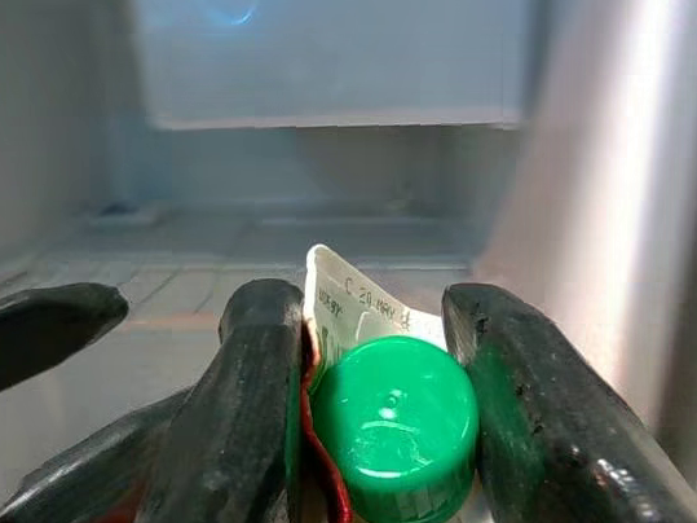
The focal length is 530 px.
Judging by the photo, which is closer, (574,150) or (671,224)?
(671,224)

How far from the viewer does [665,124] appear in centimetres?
14.3

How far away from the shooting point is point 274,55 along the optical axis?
21.9cm

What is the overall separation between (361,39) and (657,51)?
0.365ft

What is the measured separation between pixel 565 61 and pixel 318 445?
0.591 ft

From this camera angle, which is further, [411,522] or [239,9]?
[239,9]

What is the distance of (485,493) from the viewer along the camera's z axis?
8.0 cm

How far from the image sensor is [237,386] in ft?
0.212

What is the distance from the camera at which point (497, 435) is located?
7.4cm

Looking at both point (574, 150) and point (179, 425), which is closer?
point (179, 425)

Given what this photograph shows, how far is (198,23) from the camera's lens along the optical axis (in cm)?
21.7

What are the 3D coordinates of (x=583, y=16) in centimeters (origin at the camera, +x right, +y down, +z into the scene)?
(8.3, -8.6, 18.3)

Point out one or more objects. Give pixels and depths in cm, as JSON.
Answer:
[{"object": "green screw cap", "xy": [396, 434], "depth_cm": 7.6}]

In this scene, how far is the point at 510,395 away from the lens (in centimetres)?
7.1

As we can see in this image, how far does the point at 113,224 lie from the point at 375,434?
1.336 ft

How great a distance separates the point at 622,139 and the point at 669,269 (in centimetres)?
4.4

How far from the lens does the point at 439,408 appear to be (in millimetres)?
78

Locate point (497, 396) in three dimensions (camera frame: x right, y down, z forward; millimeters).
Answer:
(21, 19, 75)
